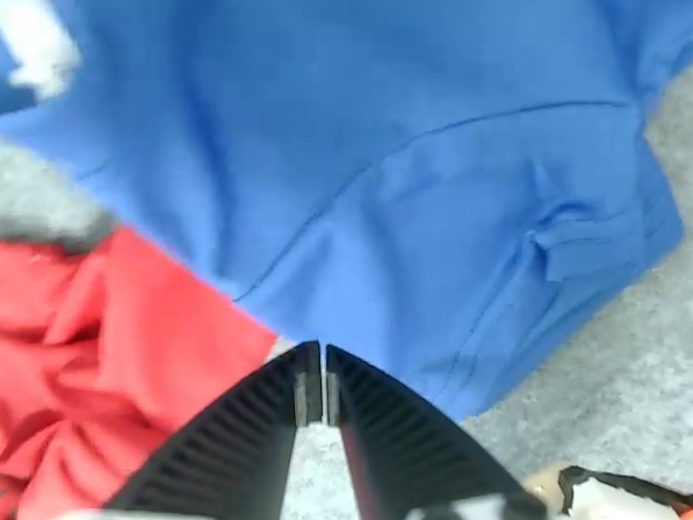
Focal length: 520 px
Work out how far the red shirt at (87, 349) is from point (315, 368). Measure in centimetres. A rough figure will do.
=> 10
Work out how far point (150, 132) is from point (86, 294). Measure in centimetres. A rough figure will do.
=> 6
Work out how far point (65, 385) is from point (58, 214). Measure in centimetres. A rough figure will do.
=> 6
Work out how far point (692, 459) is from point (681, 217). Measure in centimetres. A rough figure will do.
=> 12
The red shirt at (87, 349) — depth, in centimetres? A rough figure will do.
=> 18
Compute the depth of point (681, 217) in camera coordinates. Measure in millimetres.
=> 185
